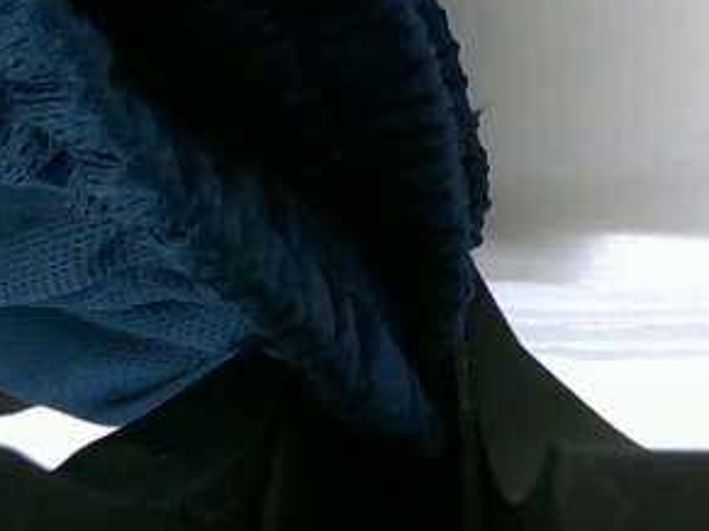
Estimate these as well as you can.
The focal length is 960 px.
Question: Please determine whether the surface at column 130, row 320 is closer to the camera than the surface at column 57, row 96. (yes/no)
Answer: no

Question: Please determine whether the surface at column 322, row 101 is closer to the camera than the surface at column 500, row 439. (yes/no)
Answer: no

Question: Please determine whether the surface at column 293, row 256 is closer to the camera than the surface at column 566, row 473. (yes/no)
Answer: no

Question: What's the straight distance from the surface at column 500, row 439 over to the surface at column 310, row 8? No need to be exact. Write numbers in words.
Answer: five centimetres

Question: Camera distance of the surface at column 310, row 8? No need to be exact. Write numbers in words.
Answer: ten centimetres

